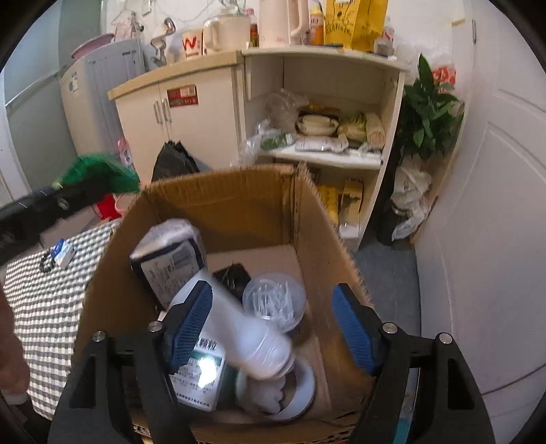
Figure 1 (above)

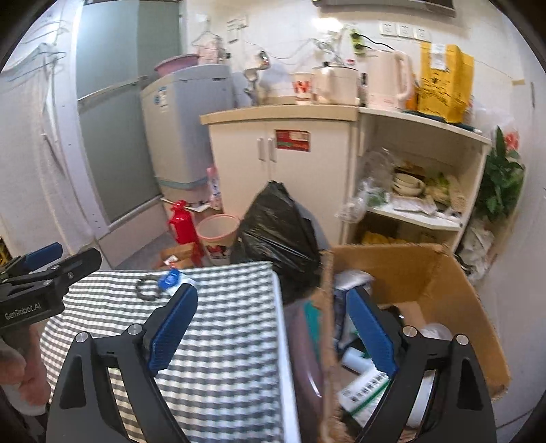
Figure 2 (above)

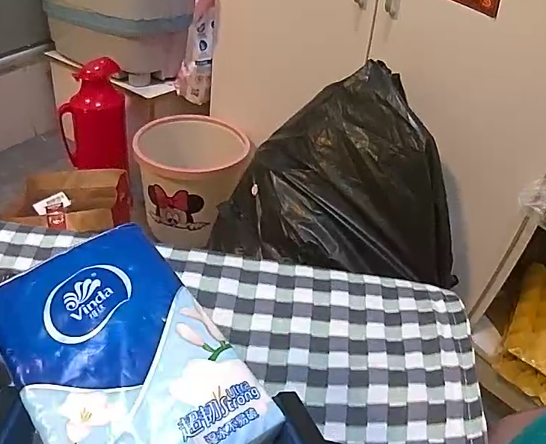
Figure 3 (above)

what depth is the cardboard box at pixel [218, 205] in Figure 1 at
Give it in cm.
28.5
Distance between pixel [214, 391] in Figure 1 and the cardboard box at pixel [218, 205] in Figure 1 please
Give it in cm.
22.7
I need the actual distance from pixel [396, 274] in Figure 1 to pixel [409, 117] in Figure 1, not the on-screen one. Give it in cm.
67.7
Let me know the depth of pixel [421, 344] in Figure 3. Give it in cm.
22.9
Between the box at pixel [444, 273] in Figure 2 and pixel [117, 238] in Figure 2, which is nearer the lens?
box at pixel [444, 273] in Figure 2
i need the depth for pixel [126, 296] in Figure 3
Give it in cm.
11.2
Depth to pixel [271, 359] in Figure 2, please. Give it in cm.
25.0
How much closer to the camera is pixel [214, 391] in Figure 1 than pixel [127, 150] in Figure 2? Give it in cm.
94.4
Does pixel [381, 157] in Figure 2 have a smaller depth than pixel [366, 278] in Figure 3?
no
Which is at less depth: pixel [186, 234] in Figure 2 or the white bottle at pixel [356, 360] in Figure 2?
white bottle at pixel [356, 360] in Figure 2
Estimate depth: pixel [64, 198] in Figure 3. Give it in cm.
70.5
